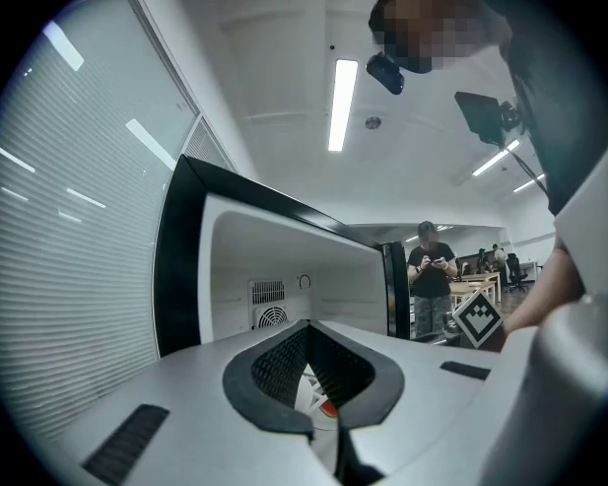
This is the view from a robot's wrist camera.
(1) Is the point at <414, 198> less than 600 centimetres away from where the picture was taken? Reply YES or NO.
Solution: YES.
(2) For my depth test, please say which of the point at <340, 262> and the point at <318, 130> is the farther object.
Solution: point at <318, 130>
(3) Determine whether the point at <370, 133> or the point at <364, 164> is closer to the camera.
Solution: point at <370, 133>
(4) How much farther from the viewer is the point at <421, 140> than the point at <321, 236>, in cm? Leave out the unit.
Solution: 203
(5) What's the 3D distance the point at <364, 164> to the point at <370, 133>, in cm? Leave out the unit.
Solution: 67
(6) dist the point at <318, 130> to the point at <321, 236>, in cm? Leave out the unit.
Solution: 281
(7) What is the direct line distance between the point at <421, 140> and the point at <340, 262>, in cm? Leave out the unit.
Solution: 359
